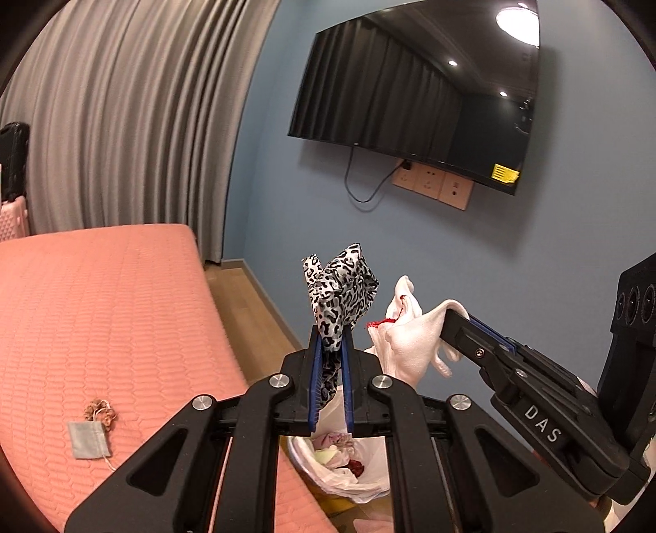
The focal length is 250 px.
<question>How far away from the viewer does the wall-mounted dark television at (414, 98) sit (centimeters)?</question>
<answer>51.0</answer>
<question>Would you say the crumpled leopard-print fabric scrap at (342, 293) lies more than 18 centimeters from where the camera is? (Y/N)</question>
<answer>N</answer>
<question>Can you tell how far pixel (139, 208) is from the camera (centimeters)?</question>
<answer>117.9</answer>
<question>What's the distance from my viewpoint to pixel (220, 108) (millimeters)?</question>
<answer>1232</answer>
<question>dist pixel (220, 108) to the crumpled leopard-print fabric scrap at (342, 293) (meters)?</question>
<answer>1.663</answer>
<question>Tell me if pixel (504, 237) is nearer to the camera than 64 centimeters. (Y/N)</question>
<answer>Y</answer>
